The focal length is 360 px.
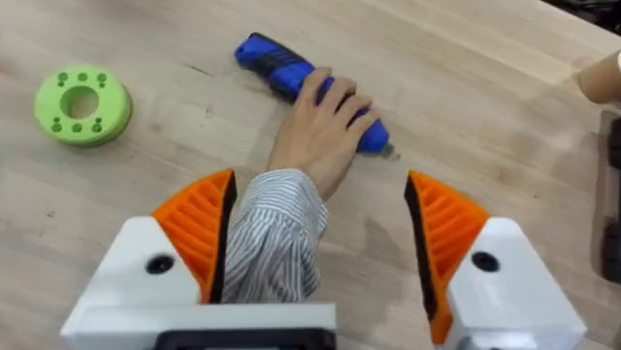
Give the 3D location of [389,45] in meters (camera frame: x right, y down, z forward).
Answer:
(0.084, -0.141, 0.400)

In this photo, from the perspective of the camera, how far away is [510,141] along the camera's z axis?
47.6 centimetres

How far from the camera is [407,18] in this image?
0.397m

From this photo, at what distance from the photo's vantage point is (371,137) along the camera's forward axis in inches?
14.53

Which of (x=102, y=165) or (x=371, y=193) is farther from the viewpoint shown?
(x=371, y=193)

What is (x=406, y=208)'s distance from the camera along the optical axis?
464 mm

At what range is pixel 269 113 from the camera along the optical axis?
388 mm

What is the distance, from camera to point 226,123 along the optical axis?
1.247 ft

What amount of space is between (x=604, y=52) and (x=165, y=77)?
1.817 ft

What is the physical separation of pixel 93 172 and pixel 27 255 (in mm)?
112

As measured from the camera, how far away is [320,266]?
457mm

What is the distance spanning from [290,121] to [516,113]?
1.043ft

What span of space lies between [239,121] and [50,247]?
237 mm

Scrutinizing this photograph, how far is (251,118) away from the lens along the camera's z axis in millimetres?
385

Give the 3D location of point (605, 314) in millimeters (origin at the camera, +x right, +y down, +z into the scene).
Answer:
(433, 215, 527)

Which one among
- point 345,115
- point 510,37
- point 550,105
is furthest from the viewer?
point 550,105

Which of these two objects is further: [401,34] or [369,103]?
[401,34]

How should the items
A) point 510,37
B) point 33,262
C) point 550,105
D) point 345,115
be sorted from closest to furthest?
point 345,115 → point 33,262 → point 510,37 → point 550,105

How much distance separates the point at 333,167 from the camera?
0.319 m

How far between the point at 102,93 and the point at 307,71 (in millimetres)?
192

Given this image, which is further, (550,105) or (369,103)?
(550,105)

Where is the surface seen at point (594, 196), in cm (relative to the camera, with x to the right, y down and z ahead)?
(42.8, 4.1, 54.2)

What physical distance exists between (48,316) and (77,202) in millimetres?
138
